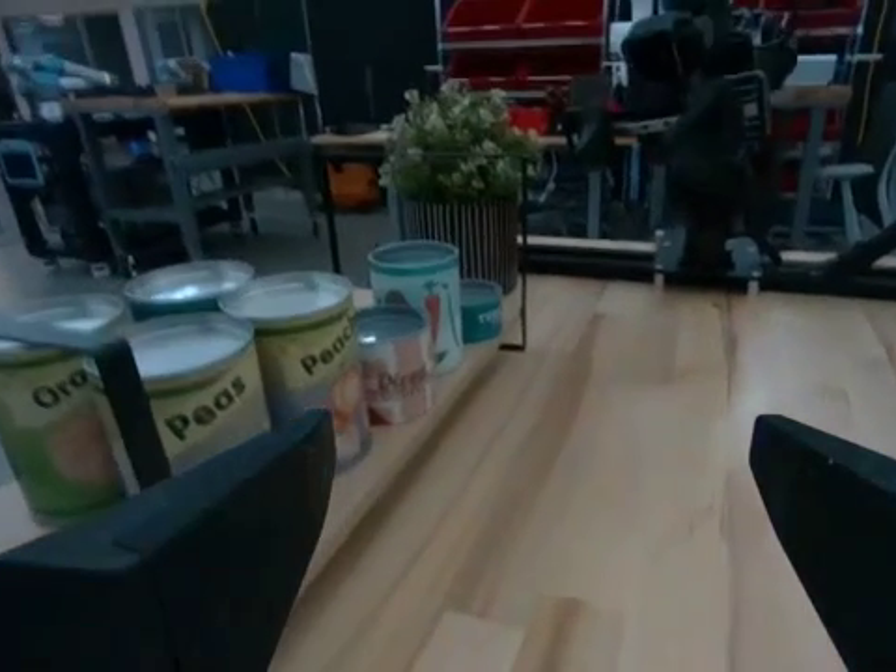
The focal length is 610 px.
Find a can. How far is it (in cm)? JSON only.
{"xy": [297, 305], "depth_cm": 30.9}
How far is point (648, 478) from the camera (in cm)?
39.9
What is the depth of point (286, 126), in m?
3.827
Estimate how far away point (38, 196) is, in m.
3.470
